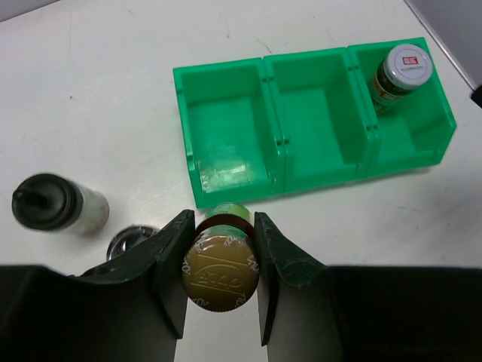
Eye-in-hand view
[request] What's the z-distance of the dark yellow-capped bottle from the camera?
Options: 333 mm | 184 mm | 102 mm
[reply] 102 mm
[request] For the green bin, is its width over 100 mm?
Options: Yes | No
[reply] Yes
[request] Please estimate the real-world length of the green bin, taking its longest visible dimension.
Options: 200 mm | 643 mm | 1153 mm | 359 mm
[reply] 359 mm
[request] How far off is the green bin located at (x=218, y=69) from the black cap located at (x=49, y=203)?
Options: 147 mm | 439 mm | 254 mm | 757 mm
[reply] 254 mm
